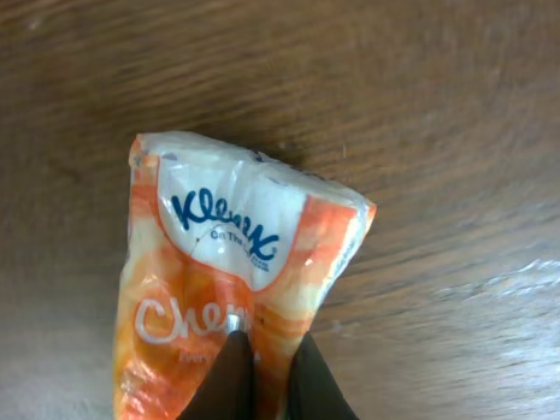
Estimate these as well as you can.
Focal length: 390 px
Compared with the spot at [266, 339], the spot at [538, 309] is farther from the lens by 3.0 centimeters.
As the crow flies, the spot at [532, 140] to the spot at [538, 309] is 4.6 centimeters.
The z-distance from the camera to the spot at [423, 279] is 10.9 centimeters.
The camera depth at the spot at [65, 99] is 10.2 centimeters.
The spot at [276, 55] and the spot at [65, 99] sit about 5.7 centimeters from each other.
